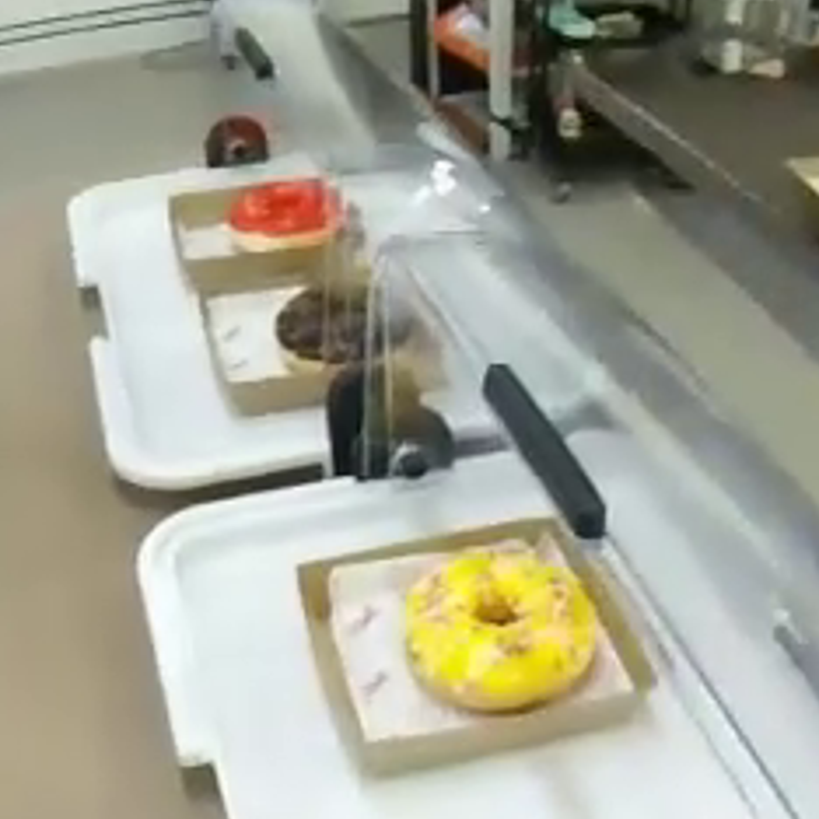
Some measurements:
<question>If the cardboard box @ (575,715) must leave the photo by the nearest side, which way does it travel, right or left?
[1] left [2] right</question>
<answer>2</answer>
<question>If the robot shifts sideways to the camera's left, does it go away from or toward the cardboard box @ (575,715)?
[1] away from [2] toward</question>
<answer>1</answer>
